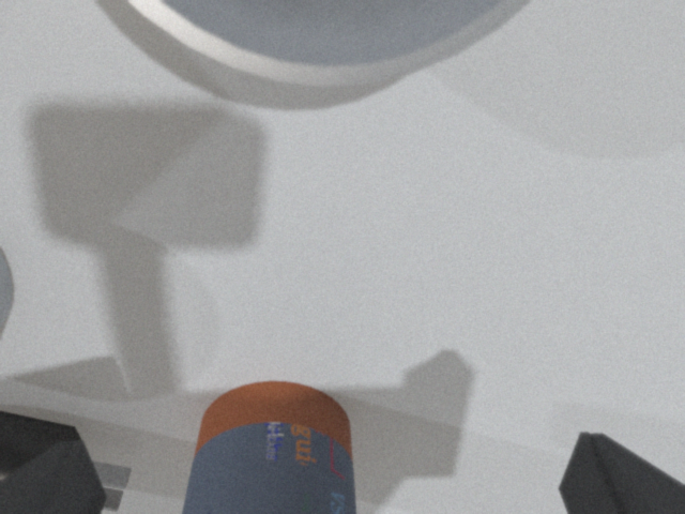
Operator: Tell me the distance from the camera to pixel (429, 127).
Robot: 11.8 cm.
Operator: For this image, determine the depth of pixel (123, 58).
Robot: 10.7 cm.
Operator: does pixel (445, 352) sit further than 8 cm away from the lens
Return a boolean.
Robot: True
